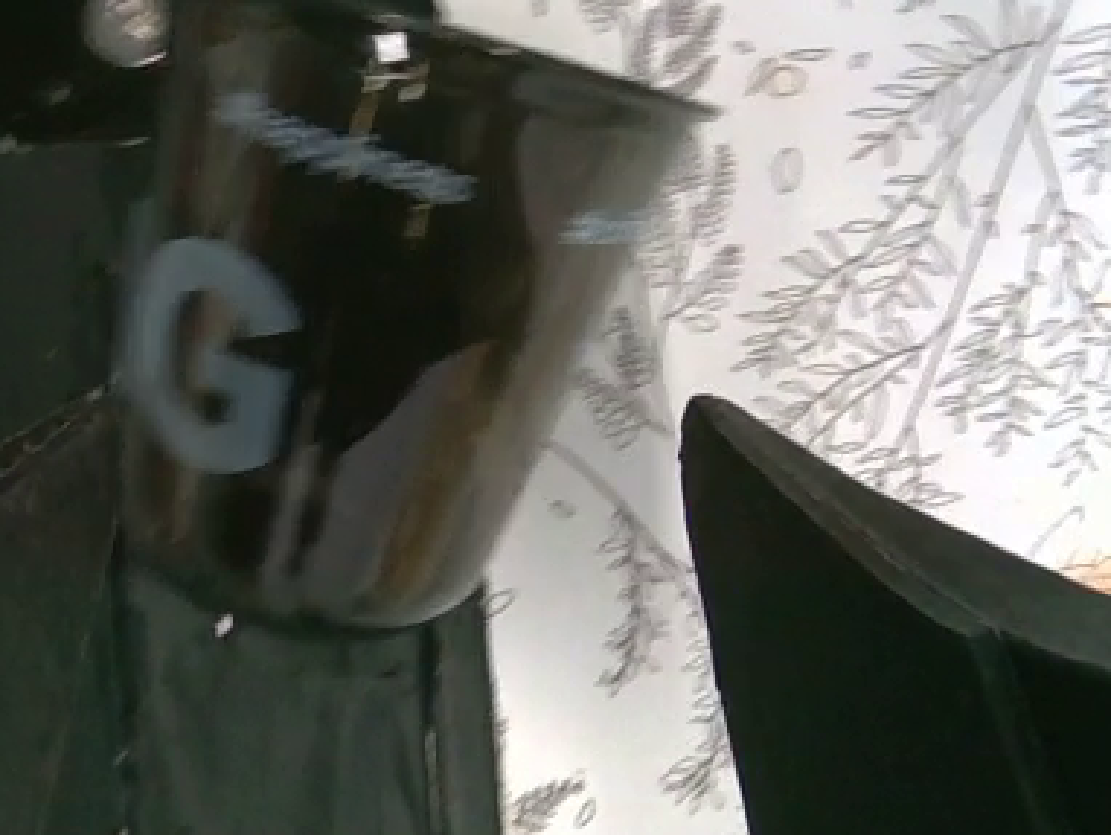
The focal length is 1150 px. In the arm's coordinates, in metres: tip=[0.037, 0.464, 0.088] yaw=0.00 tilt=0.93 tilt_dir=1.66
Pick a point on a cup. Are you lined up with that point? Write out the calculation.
Cup: at (391, 225)
Going straight down, the gripper lands at: (397, 427)
Offset right in the image ≈ 0.001 m
Offset up in the image ≈ 0.024 m
Image right, in the arm's axes = (cos(yaw), sin(yaw)) = (cos(0.00), sin(0.00)) = (1.000, 0.000)
Image up, in the arm's axes = (-sin(yaw), cos(yaw)) = (0.000, 1.000)
Move = offset right · image right + offset up · image up = 0.001 · (1.000, 0.000) + 0.024 · (0.000, 1.000) = (0.001, 0.024) m
Target = tip + move = (0.037, 0.464) + (0.001, 0.024) = (0.038, 0.488) m
Distance to move = √(0.001² + 0.024²) = 0.024 m
Lined up (within 0.02 m)? 0.024 ≥ 0.02, so no
